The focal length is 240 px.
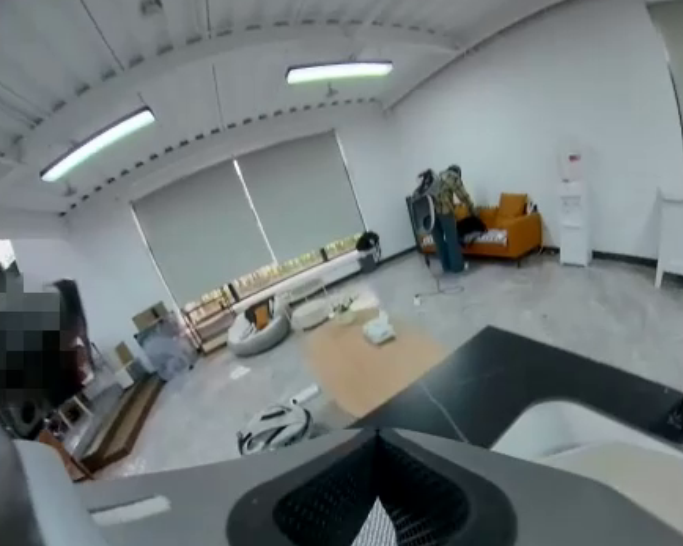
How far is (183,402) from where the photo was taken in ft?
7.45

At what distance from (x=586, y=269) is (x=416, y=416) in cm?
277.1

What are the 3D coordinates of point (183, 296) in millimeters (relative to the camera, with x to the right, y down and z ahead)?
(-2600, 310, 3637)

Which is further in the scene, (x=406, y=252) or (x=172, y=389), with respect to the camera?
(x=406, y=252)

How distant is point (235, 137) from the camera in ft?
11.39

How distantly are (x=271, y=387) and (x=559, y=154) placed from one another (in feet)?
12.12

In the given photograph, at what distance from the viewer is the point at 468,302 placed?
2058 mm

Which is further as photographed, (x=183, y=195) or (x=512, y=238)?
(x=183, y=195)

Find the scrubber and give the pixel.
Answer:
(372, 545)

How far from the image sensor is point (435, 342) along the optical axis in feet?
3.25

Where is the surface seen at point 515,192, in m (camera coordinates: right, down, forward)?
(2.194, -1.130, 2.584)

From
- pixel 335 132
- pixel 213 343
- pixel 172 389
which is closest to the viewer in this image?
pixel 172 389

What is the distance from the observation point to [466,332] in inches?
65.10

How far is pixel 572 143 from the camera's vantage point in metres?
1.60

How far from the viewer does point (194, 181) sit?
11.548 ft

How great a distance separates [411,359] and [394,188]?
160.52 inches

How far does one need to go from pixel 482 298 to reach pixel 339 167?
3363mm

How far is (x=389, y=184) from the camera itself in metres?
4.40
